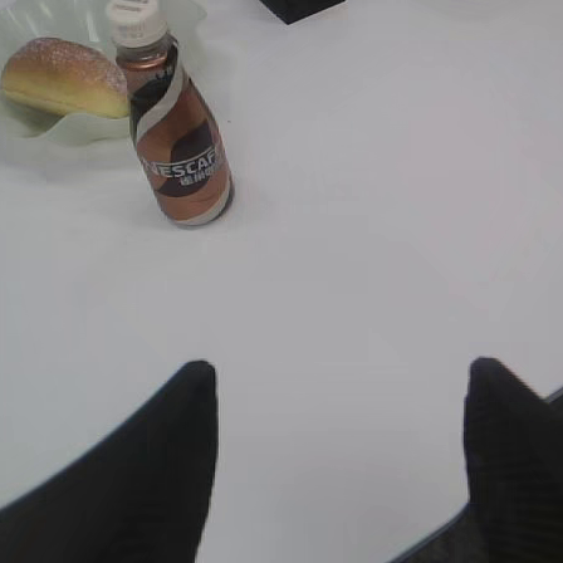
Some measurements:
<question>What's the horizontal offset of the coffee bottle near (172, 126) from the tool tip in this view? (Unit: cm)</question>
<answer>10.3 centimeters to the left, approximately.</answer>
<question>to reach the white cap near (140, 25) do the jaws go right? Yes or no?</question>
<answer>no</answer>
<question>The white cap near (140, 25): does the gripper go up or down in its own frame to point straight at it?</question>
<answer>It's up in the gripper's frame.</answer>
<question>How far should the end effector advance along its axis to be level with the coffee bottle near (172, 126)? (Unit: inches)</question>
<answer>Approx. 11.5 inches.</answer>
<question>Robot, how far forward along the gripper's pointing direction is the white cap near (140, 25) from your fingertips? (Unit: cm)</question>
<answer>26.3 centimeters more.</answer>
